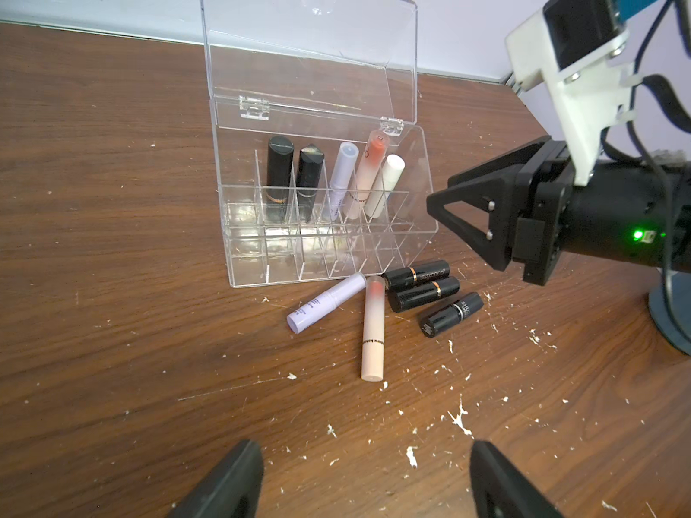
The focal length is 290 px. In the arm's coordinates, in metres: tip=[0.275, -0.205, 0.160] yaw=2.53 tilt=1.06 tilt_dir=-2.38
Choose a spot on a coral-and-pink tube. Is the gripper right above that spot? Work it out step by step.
Coral-and-pink tube: at (366, 175)
Going straight down, the gripper lands at: (296, 464)
Error right in the image ≈ 0.036 m
Error up in the image ≈ 0.235 m
Image right, in the arm's axes = (cos(yaw), sin(yaw)) = (cos(2.53), sin(2.53)) = (-0.819, 0.574)
Image up, in the arm's axes = (-sin(yaw), cos(yaw)) = (-0.574, -0.819)
Move = error right · image right + error up · image up = 0.036 · (-0.819, 0.574) + 0.235 · (-0.574, -0.819) = (-0.164, -0.172) m
Goal = tip + move = (0.275, -0.205) + (-0.164, -0.172) = (0.111, -0.377) m
Length of the move = √((-0.164)² + (-0.172)²) = 0.238 m
Lined up (within 0.02 m)? 0.238 ≥ 0.02, so no
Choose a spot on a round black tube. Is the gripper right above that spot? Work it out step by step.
Round black tube: at (279, 175)
Going straight down, the gripper lands at: (296, 464)
Error right in the image ≈ -0.047 m
Error up in the image ≈ 0.203 m
Image right, in the arm's axes = (cos(yaw), sin(yaw)) = (cos(2.53), sin(2.53)) = (-0.819, 0.574)
Image up, in the arm's axes = (-sin(yaw), cos(yaw)) = (-0.574, -0.819)
Move = error right · image right + error up · image up = -0.047 · (-0.819, 0.574) + 0.203 · (-0.574, -0.819) = (-0.078, -0.193) m
Goal = tip + move = (0.275, -0.205) + (-0.078, -0.193) = (0.197, -0.398) m
Length of the move = √((-0.078)² + (-0.193)²) = 0.208 m
Lined up (within 0.02 m)? 0.208 ≥ 0.02, so no
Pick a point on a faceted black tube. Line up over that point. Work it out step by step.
Faceted black tube: at (310, 179)
Going straight down, the gripper lands at: (296, 464)
Error right in the image ≈ -0.020 m (measured in the arm's xy plane; from this camera angle, the point appears right of the landing spot)
Error up in the image ≈ 0.203 m
Image right, in the arm's axes = (cos(yaw), sin(yaw)) = (cos(2.53), sin(2.53)) = (-0.819, 0.574)
Image up, in the arm's axes = (-sin(yaw), cos(yaw)) = (-0.574, -0.819)
Move = error right · image right + error up · image up = -0.020 · (-0.819, 0.574) + 0.203 · (-0.574, -0.819) = (-0.100, -0.178) m
Goal = tip + move = (0.275, -0.205) + (-0.100, -0.178) = (0.175, -0.383) m
Length of the move = √((-0.100)² + (-0.178)²) = 0.204 m
Lined up before the move (within 0.02 m)? 0.204 ≥ 0.02, so no
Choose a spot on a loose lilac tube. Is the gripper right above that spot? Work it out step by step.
Loose lilac tube: at (326, 302)
Going straight down, the gripper lands at: (296, 464)
Error right in the image ≈ 0.011 m
Error up in the image ≈ 0.114 m
Image right, in the arm's axes = (cos(yaw), sin(yaw)) = (cos(2.53), sin(2.53)) = (-0.819, 0.574)
Image up, in the arm's axes = (-sin(yaw), cos(yaw)) = (-0.574, -0.819)
Move = error right · image right + error up · image up = 0.011 · (-0.819, 0.574) + 0.114 · (-0.574, -0.819) = (-0.074, -0.087) m
Goal = tip + move = (0.275, -0.205) + (-0.074, -0.087) = (0.201, -0.292) m
Length of the move = √((-0.074)² + (-0.087)²) = 0.114 m
Lined up (within 0.02 m)? 0.114 ≥ 0.02, so no
